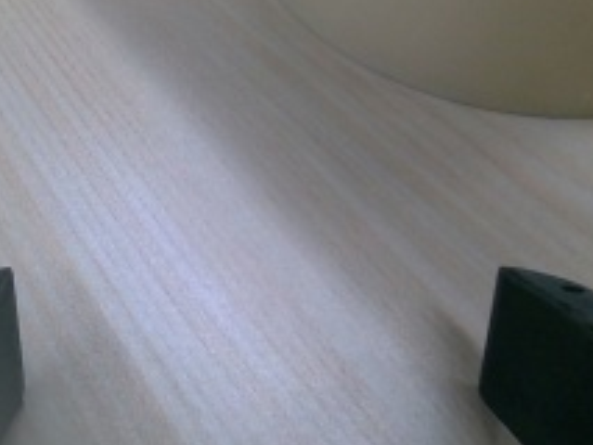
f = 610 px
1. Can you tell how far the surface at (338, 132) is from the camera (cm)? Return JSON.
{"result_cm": 13.5}
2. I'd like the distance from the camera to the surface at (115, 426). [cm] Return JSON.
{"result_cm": 9.4}
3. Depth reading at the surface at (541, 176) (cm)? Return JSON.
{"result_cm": 13.5}
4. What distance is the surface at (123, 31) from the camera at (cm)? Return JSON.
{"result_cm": 14.5}
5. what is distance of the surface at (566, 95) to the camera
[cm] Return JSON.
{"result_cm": 13.8}
